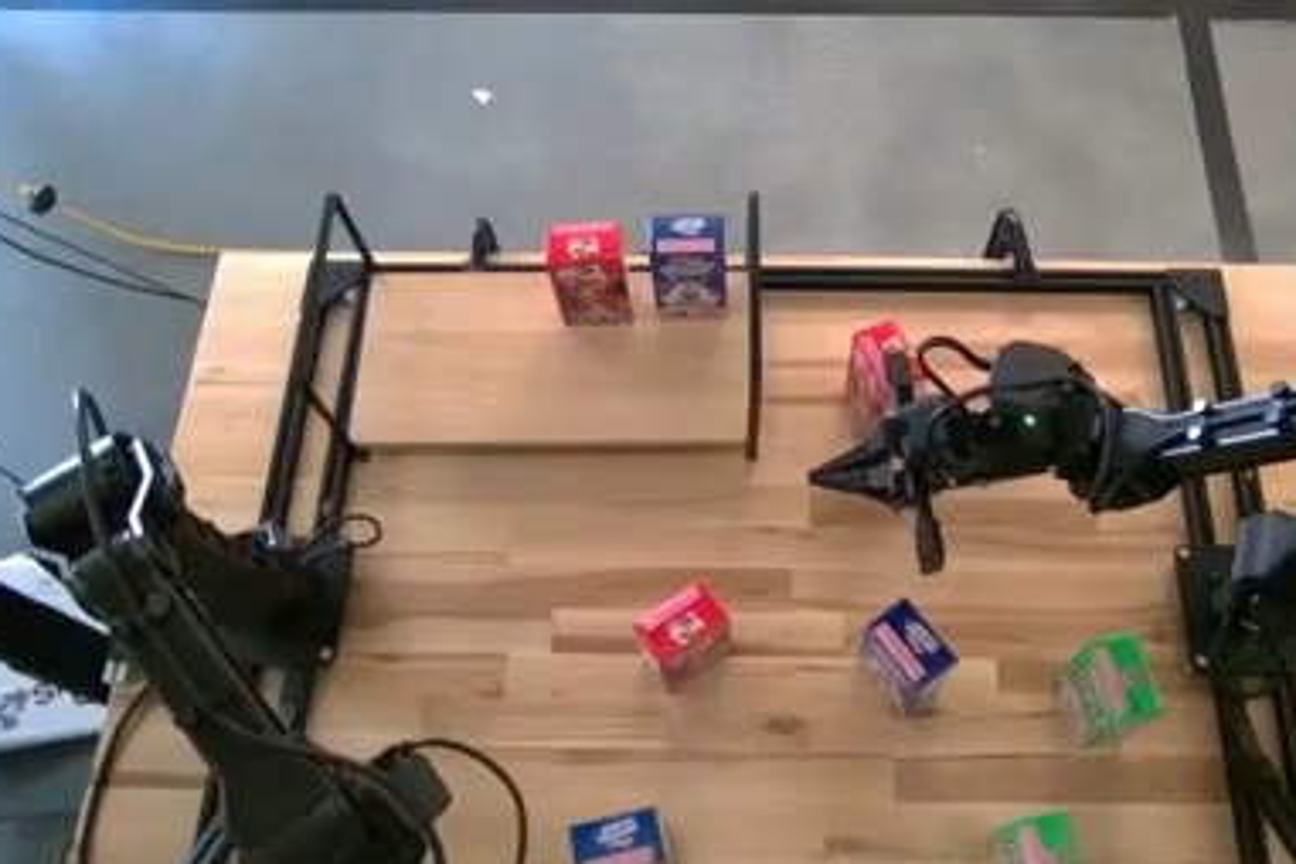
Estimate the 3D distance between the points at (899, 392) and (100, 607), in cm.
60.1
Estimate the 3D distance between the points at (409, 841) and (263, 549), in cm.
35.4
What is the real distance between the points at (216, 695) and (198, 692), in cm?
0.9
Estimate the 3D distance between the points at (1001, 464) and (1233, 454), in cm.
17.5
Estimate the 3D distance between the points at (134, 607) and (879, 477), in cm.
53.4
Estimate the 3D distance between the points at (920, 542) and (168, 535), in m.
0.524
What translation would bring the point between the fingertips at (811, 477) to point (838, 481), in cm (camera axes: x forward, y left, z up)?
-1.3, -2.2, -0.2
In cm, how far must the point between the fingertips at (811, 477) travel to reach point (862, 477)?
4.6
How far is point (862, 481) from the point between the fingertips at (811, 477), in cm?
4.6
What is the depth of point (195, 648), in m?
0.618
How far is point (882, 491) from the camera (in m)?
0.913
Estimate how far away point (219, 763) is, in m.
0.614
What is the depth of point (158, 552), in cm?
62.4
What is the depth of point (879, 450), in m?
0.894
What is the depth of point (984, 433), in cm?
87.2
